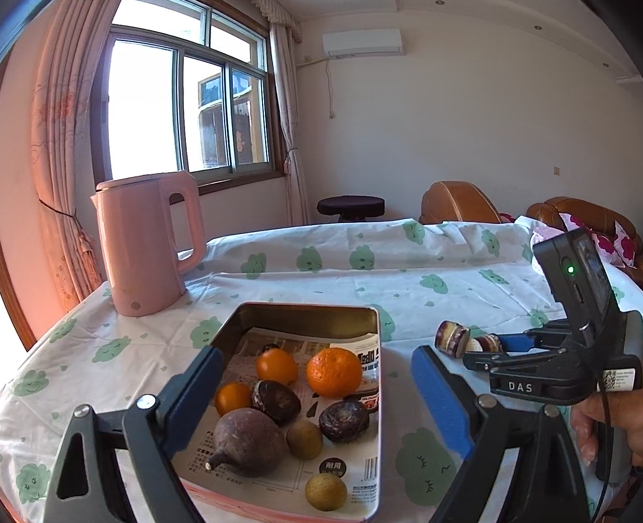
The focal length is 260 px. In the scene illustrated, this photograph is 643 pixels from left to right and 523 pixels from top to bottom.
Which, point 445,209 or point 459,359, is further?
point 445,209

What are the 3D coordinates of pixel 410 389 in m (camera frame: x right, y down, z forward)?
(0.080, 0.113, 0.197)

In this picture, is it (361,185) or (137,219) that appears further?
(361,185)

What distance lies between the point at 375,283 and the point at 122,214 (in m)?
0.400

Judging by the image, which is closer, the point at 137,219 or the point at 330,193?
the point at 137,219

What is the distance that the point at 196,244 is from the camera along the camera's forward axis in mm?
382

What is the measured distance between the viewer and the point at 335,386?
7.14 inches

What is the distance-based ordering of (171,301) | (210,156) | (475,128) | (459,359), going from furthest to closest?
1. (475,128)
2. (210,156)
3. (171,301)
4. (459,359)

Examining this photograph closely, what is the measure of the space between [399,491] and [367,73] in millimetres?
2848

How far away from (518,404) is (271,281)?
14.56 inches

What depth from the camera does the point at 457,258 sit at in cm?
43.6

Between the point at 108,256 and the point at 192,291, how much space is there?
162 millimetres

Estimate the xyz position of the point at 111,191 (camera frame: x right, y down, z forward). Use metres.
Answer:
(-0.300, -0.108, 0.266)

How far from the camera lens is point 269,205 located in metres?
2.124

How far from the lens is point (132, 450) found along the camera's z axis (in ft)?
0.135

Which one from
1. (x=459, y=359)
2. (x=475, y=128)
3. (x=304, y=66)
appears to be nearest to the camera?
(x=459, y=359)

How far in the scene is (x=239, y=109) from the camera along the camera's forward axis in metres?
1.781

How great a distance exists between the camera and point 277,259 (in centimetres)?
44.7

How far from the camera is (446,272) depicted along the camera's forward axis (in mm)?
412

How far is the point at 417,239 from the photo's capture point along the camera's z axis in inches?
18.16

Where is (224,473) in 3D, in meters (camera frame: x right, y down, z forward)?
(-0.069, 0.149, 0.125)

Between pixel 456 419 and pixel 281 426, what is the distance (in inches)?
5.85

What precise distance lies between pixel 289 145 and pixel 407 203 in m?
1.279
